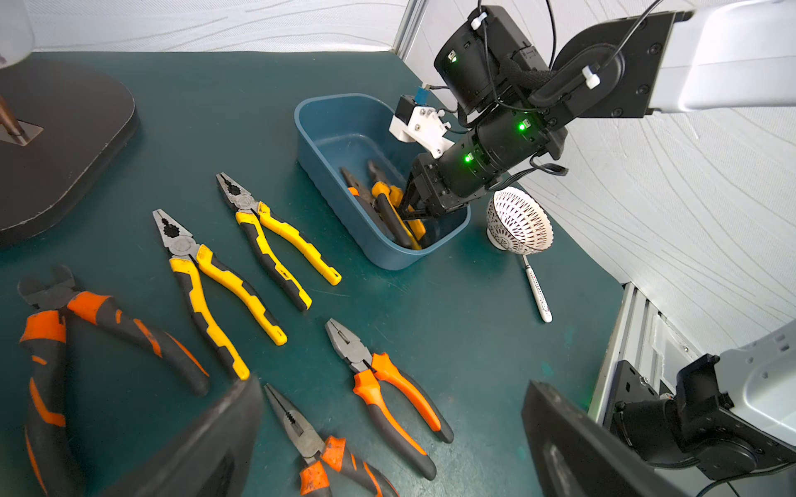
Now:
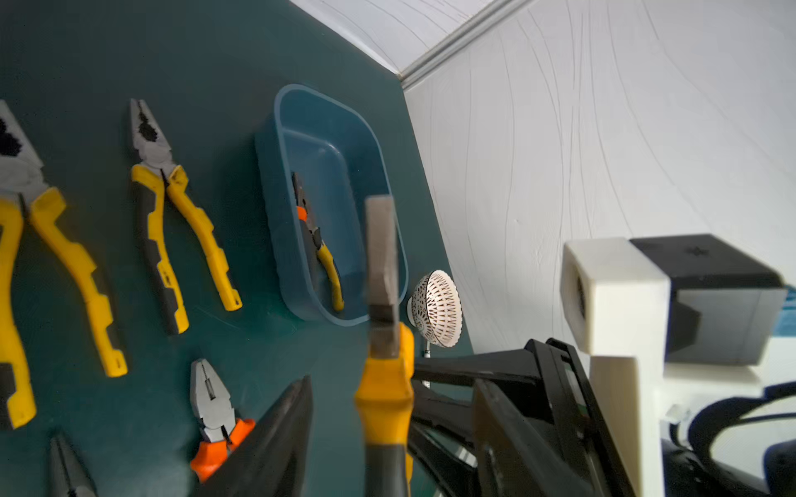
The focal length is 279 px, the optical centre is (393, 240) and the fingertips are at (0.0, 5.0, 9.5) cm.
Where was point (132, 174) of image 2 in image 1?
[237, 219]
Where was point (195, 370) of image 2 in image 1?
[328, 327]
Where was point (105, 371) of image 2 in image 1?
[275, 341]
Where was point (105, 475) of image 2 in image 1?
[303, 405]
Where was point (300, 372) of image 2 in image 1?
[409, 312]
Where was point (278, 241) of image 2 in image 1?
[347, 221]
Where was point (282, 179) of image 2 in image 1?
[330, 177]
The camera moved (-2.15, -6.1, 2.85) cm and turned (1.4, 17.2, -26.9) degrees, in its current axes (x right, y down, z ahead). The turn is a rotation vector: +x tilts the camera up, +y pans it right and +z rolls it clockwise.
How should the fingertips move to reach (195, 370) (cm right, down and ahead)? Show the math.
In image 1: (328, 327)
Lens distortion: small
Without the rotation = (328, 327) rotated by (-1.4, -17.2, 26.9) degrees = (190, 281)
Disparity in y = 281 - 370 = -89 px
Pixels from centre = 281 - 240 = 41 px
Depth = (focal length * move down - pixels from centre * move ahead) / disparity = (279 * (-6.1) - 41 * 2.85) / (-89) = (-1701.9 - 116.85) / (-89) = -1818.75 / (-89) = 20.4 cm
Right of the camera ≈ -14.5 cm
Down from the camera ≈ 9.0 cm
From the fingertips = (right, down, depth) - fingertips = (-14.5, 9.0, 20.4) - (0.0, 5.0, 9.5) = (-14.5, 4.0, 10.9) cm
Between the fingers? no
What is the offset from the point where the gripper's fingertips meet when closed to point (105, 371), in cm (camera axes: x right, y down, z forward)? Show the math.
In image 1: (275, 341)
Lens distortion: small
Without the rotation = (275, 341) rotated by (-1.4, -17.2, 26.9) degrees = (112, 270)
Disparity in y = 270 - 371 = -101 px
Pixels from centre = 270 - 240 = 30 px
Depth = (focal length * move down - pixels from centre * move ahead) / disparity = (279 * (-6.1) - 30 * 2.85) / (-101) = (-1701.9 - 85.5) / (-101) = -1787.4 / (-101) = 17.7 cm
Right of the camera ≈ -18.3 cm
Down from the camera ≈ 7.9 cm
From the fingertips = (right, down, depth) - fingertips = (-18.3, 7.9, 17.7) - (0.0, 5.0, 9.5) = (-18.3, 2.9, 8.2) cm
Between the fingers? no
